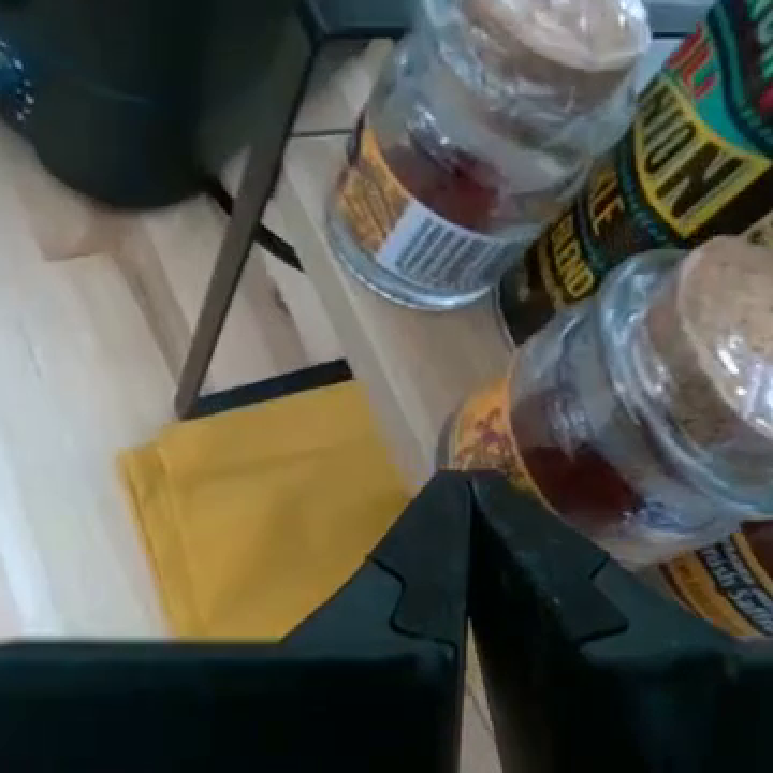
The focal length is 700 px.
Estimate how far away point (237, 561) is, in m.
0.24
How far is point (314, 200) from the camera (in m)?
0.14
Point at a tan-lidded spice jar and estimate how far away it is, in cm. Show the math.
Location: (645, 419)
Edges: (567, 310), (765, 516)
Span in pixels = √((765 - 567)² + (516 - 310)²) = 286 px
Actual span ≈ 3.6 cm
Depth = focal length · actual span / span in pixels = 700 · 3.6 / 286 = 8.8 cm
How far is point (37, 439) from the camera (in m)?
0.24
